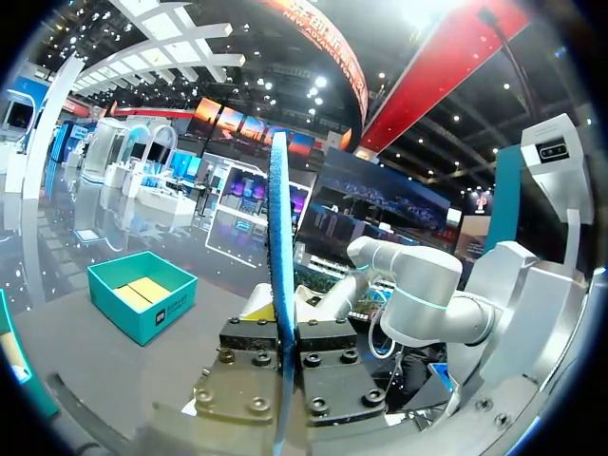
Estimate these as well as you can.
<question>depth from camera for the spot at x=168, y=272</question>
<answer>0.74 meters</answer>
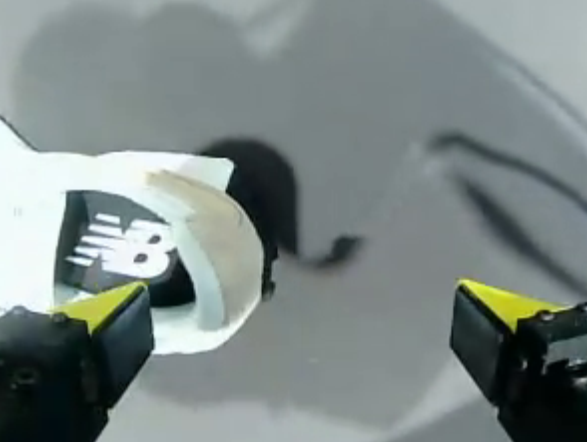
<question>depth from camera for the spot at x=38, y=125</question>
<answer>0.22 meters</answer>
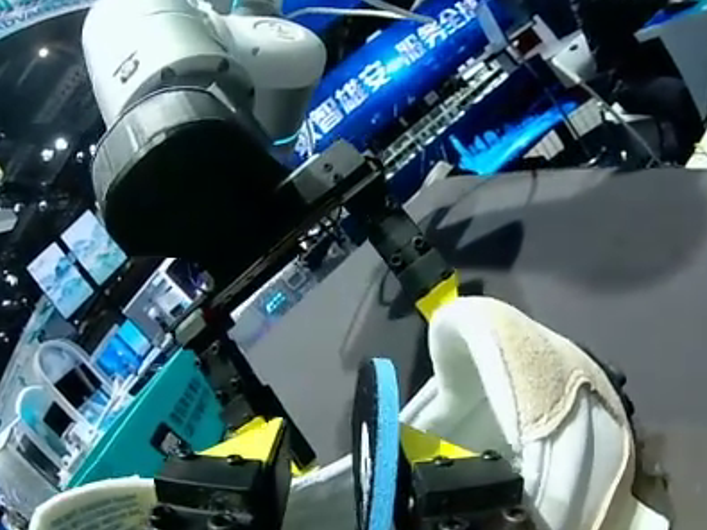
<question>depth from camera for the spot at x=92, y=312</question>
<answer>5.54 meters</answer>
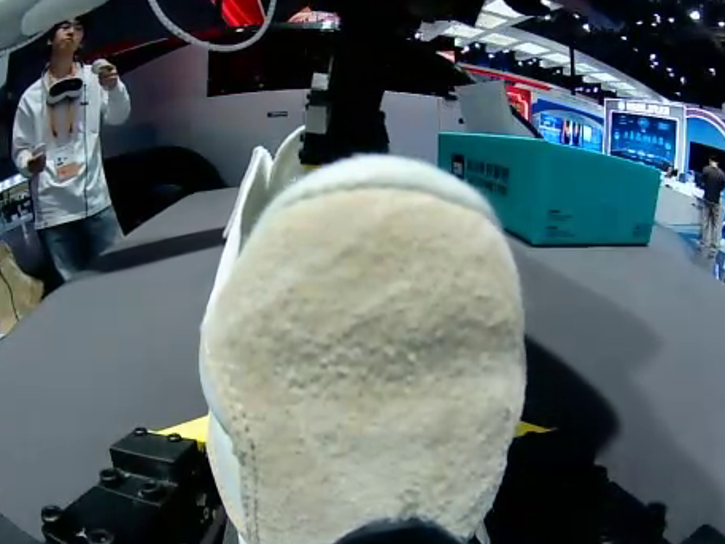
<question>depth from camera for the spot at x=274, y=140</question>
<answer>2.31 meters</answer>
